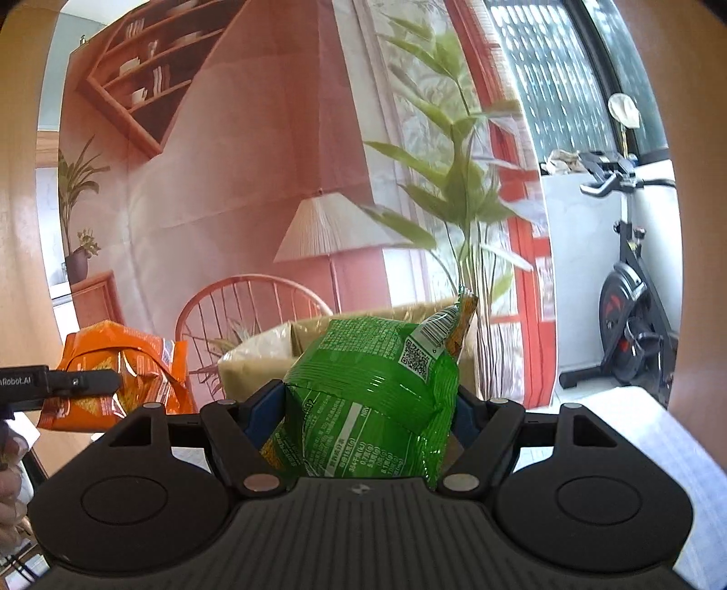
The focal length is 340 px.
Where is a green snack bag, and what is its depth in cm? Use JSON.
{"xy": [372, 392], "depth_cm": 11.0}
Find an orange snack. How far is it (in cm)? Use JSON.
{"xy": [150, 363], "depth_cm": 24.1}
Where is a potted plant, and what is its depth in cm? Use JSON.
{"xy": [77, 269], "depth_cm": 66.1}
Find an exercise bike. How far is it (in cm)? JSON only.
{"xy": [639, 343], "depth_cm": 69.7}
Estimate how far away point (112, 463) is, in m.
0.05
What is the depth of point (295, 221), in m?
0.66
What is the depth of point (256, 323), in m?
0.70
